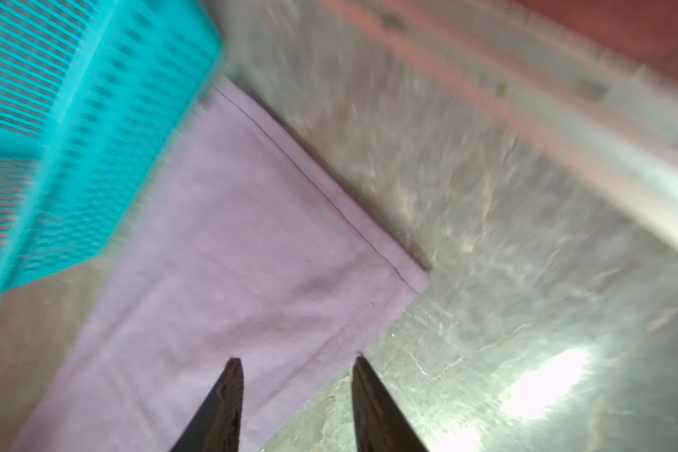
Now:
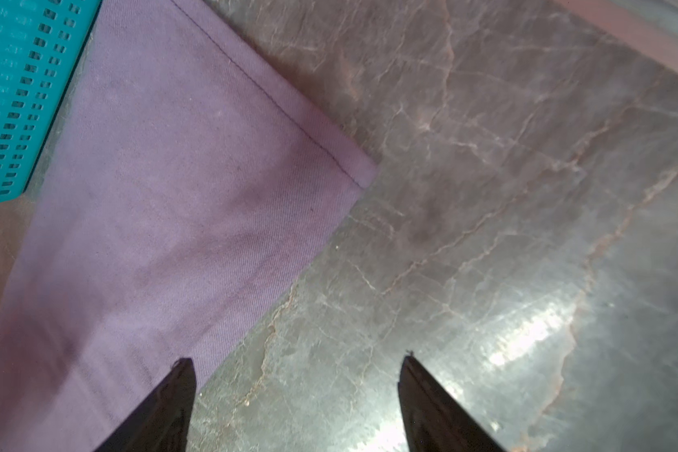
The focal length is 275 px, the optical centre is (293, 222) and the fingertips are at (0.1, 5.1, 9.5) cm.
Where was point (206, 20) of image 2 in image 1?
[284, 141]
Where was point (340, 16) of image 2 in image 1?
[397, 153]
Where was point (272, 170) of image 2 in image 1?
[339, 269]
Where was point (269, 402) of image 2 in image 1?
out of view
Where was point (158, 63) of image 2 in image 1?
[240, 168]
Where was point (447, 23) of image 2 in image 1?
[486, 172]
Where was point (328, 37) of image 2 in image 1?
[387, 168]
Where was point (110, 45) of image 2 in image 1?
[198, 148]
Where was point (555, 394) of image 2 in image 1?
out of view
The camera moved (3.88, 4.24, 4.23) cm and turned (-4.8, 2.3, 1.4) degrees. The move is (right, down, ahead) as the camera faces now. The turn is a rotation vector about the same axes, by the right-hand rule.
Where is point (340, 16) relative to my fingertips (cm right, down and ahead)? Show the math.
Same point in image 1: (397, 153)
Lens distortion: small
Corrected for the turn = (397, 153) rotated by (4.8, -2.3, -1.4) degrees = (385, 127)
Disparity in y = 127 - 16 = 111 px
Pixels from centre = 127 - 222 = -95 px
Depth = (focal length * move down - pixels from centre * move ahead) / disparity = (275 * 4.24 - (-95) * 4.23) / 111 = (1166 - (-401.85)) / 111 = 1567.85 / 111 = 14.1 cm
Right of the camera ~ 2.4 cm
Down from the camera ~ -9.8 cm
Offset = (right, down, depth) - fingertips = (2.4, -9.8, 14.1) - (0.1, 5.1, 9.5) = (2.3, -14.9, 4.6) cm
Would closing now pinch that exact spot? no
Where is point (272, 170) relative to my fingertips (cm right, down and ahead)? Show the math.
Same point in image 1: (339, 269)
Lens distortion: small, but non-square pixels can throw off triangulation
Estimated depth ~ 17.0 cm
Right of the camera ~ -1.3 cm
Down from the camera ~ -3.0 cm
Offset = (right, down, depth) - fingertips = (-1.3, -3.0, 17.0) - (0.1, 5.1, 9.5) = (-1.4, -8.1, 7.5) cm
Would closing now pinch that exact spot? no
